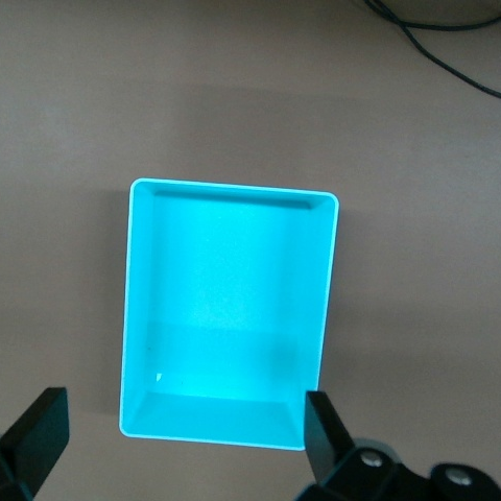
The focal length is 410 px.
Would a 24 cm advance of the TCP along its approach vector fall short of the turquoise bin at (229, 266)? True or false?
True.
Operator question: is the turquoise bin at (229, 266) on the right of the gripper? True or false?
True.
